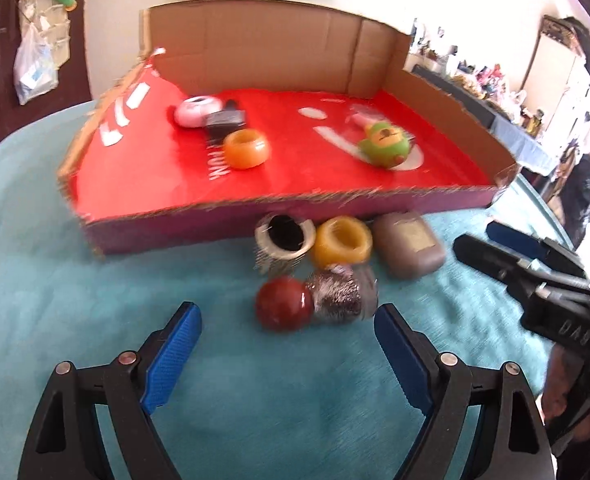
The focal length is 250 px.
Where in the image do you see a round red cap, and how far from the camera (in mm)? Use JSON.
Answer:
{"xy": [284, 304], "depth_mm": 103}

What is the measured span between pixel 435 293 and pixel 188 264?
0.15m

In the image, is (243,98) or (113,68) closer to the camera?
(243,98)

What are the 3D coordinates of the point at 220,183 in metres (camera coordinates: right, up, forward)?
(-0.053, 0.040, 0.171)

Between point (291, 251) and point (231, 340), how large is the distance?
2.01 inches

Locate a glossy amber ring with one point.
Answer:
(343, 241)

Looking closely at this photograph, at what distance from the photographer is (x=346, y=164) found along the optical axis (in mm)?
212

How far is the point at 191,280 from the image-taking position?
126 mm

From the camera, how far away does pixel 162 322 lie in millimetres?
107

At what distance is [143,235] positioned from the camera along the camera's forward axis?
113mm

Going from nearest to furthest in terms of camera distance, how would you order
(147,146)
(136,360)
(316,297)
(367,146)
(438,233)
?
(136,360)
(316,297)
(147,146)
(438,233)
(367,146)

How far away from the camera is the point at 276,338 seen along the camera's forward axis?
0.376 feet

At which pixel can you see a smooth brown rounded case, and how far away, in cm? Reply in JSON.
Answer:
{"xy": [408, 243], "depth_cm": 14.6}

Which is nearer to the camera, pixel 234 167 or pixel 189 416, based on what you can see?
pixel 189 416

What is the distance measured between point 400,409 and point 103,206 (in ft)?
0.62

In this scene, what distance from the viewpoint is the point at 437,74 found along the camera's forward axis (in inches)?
39.84

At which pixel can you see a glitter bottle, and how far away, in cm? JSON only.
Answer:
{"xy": [341, 296], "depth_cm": 10.9}

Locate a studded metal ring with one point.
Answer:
[284,239]

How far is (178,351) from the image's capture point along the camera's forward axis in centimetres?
8.3

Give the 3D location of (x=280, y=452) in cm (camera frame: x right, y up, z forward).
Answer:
(-0.5, -9.1, 8.0)

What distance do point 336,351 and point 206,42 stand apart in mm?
346

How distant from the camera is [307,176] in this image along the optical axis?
189 millimetres
